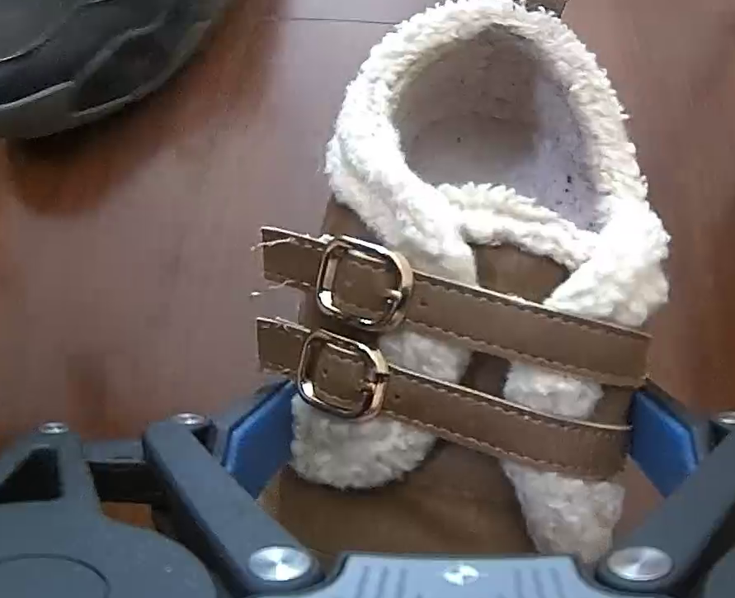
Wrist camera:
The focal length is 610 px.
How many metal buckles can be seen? Two buckles.
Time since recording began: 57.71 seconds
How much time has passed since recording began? 57.71 seconds have passed since recording began.
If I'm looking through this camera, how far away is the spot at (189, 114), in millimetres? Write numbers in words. Two hundred thirty-seven millimetres.
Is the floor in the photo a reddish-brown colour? Yes, it is.
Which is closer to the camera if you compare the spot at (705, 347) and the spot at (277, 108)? The spot at (705, 347).
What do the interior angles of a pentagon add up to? The interior angles of a pentagon add up to 540 degrees.
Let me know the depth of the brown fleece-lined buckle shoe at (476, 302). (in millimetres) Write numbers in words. One hundred five millimetres.
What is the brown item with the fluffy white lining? A fleece-lined shoe.
